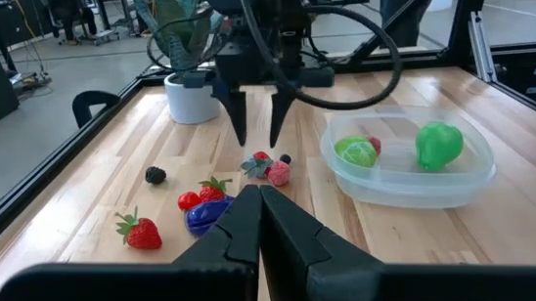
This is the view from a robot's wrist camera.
Operator: tool tip to the strawberry at <138, 230>, in tool frame
Report lengths in cm. Leave out the unit. Count right and down and forward as positive.
Robot: (-10.8, 13.1, 17.2)
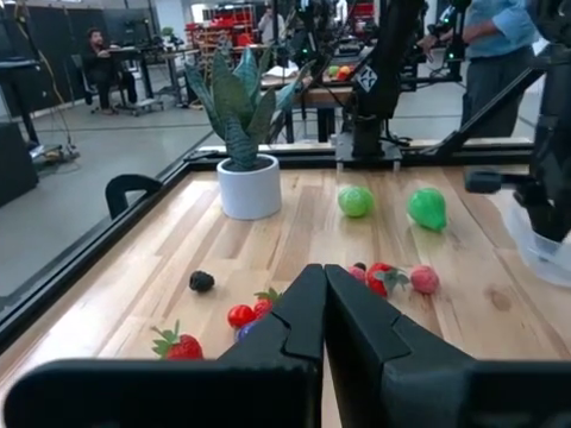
Operator: tool tip to the strawberry at <176, 346>, in tool frame
Report lengths in cm. Leave out the unit. Positive means right and down and forward.
Robot: (-11.1, 15.8, 17.1)
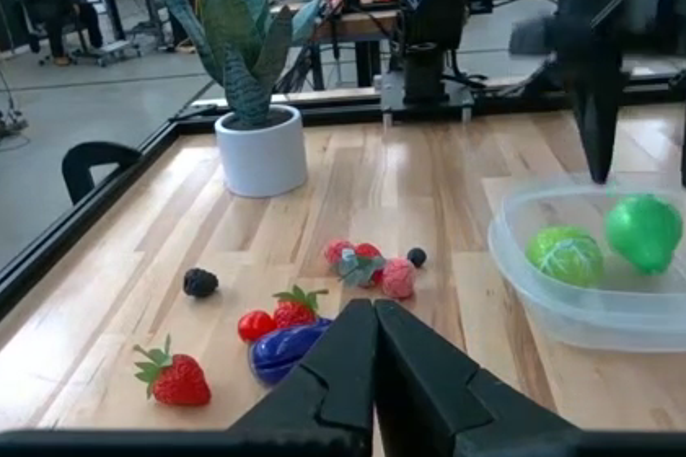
Operator: tool tip to the strawberry at <171, 374>, in tool frame
Report lengths in cm. Leave out the unit. Use signs: + is right and down and forward.
Robot: (-10.8, 13.1, 17.2)
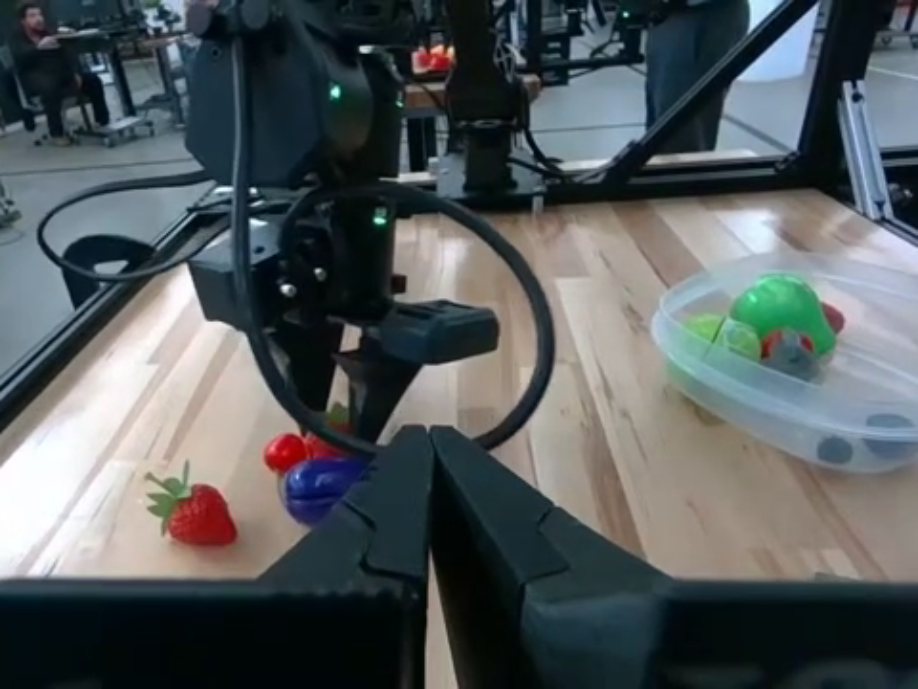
Operator: tool tip to the strawberry at <188, 506>, in tool frame
Report lengths in cm. Leave out the unit. Positive means right and down and forward.
Robot: (-11.1, 12.9, 17.7)
